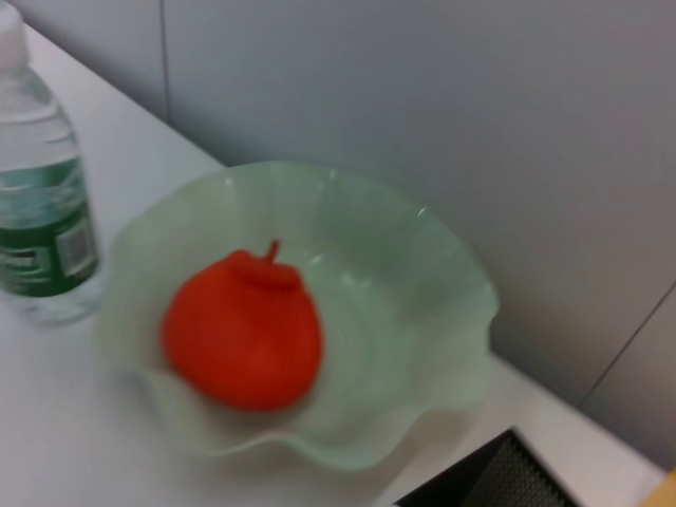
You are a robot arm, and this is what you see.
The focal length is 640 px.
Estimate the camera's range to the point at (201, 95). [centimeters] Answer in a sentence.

From where the picture was taken, the point at (201, 95) is about 50.9 cm away.

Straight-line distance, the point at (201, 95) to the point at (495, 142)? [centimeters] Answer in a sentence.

Going straight from the point at (201, 95) to the point at (495, 142) covers 25.5 cm.

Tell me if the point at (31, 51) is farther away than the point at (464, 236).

yes

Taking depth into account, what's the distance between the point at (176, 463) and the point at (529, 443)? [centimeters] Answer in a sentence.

The distance from the point at (176, 463) to the point at (529, 443) is 19.6 cm.

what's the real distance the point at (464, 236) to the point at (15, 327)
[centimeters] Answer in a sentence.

The estimated distance from the point at (15, 327) to the point at (464, 236) is 27.8 cm.

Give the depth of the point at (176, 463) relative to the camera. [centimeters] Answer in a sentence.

The point at (176, 463) is at a depth of 33.3 cm.

